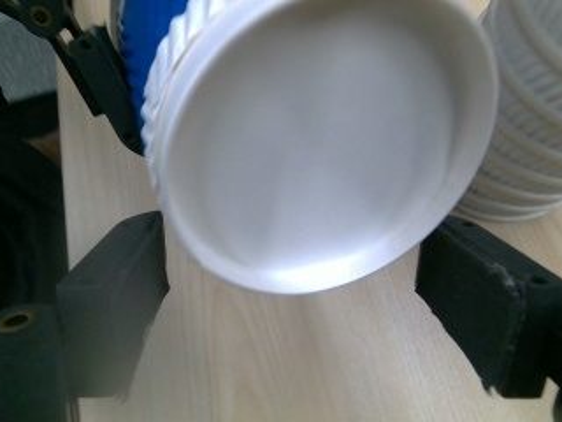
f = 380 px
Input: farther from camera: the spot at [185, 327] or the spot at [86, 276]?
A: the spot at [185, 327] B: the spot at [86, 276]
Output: A
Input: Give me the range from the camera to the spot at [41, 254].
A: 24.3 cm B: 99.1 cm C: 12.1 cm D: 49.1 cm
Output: A
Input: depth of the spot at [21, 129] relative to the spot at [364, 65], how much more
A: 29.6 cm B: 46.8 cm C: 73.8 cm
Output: A
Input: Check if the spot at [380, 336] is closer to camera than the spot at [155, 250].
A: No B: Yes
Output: A
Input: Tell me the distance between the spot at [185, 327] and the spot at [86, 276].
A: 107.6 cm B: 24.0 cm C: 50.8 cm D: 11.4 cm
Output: D
